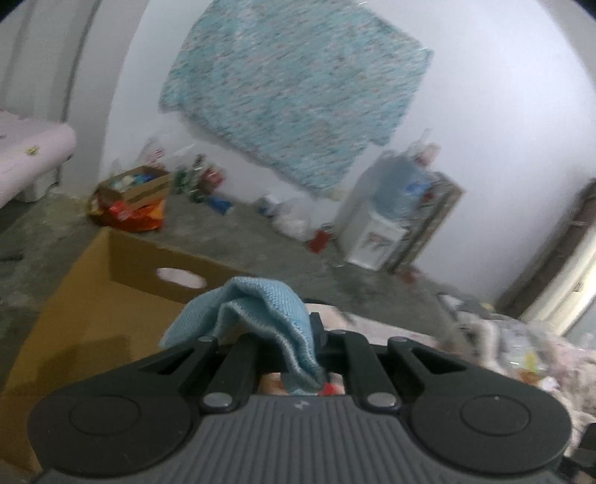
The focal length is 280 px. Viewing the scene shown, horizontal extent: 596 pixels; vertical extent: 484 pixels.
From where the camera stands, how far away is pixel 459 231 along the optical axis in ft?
6.501

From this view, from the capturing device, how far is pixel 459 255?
210.7cm

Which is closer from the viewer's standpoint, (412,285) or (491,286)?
(412,285)

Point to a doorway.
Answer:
(563, 290)

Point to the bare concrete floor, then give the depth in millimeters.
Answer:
(238, 238), 1471 millimeters

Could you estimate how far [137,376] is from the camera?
0.064 m

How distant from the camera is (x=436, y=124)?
1567 mm

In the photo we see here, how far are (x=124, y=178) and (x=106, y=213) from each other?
0.588 ft

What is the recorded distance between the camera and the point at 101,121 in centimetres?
89.2

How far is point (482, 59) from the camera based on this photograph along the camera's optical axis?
1.279 m

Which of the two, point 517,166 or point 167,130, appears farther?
point 517,166

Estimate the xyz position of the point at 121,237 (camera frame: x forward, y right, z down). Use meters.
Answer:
(0.381, -0.273, -0.029)

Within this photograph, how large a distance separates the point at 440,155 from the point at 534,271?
1786mm

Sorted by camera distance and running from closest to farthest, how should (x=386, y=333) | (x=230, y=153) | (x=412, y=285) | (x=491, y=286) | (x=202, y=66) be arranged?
(x=386, y=333)
(x=202, y=66)
(x=230, y=153)
(x=412, y=285)
(x=491, y=286)

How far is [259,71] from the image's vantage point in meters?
1.327

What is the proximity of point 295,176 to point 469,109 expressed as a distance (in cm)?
132.1

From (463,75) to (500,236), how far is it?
1.415m

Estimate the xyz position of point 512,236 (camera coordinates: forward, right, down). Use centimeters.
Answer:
(206.5, 196.2, -17.8)

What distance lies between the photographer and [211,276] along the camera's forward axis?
0.432m
